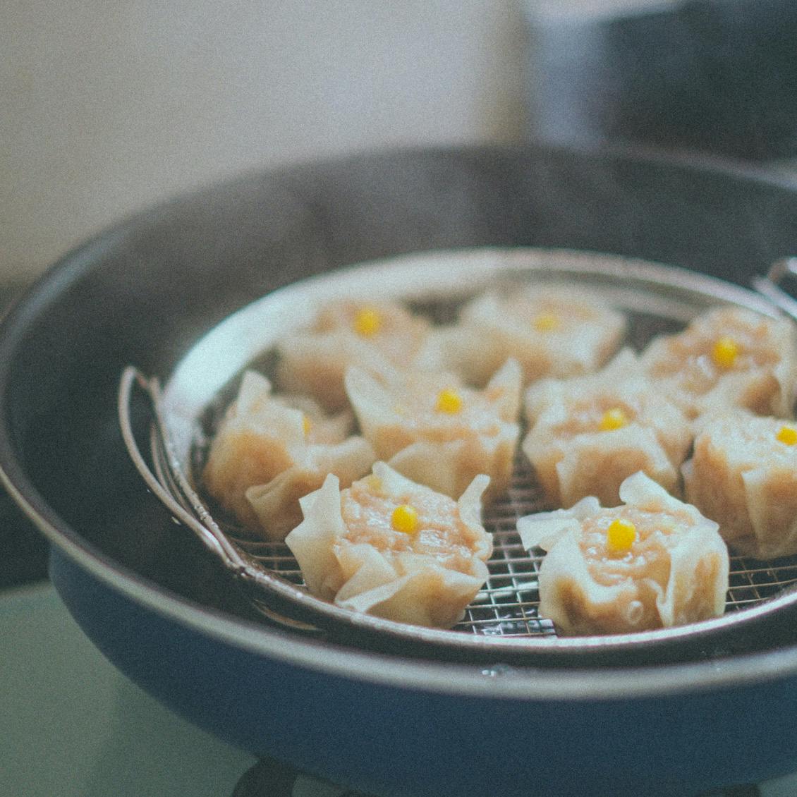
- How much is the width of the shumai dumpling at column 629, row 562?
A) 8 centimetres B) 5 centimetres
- B)
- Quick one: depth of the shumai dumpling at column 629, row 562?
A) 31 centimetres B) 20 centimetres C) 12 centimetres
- A)
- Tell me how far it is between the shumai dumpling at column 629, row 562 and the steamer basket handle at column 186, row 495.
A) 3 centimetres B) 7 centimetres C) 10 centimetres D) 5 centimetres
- C)
